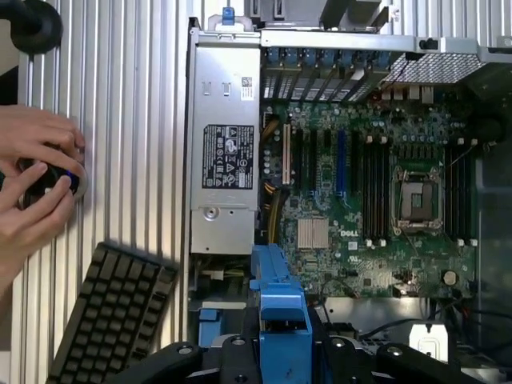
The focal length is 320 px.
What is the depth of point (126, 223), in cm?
47.1
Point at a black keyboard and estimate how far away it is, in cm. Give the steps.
Position in the image: (126, 287)
Edge pixels: (73, 308), (154, 339)
Size in pixels = sqrt((154 - 73)^2 + (339 - 308)^2) = 87 px
True size: about 11.9 cm
Depth = focal length * true size / size in pixels = 320 * 11.9 / 87 = 43.8 cm
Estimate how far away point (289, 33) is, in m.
0.314
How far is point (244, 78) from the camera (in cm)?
31.6
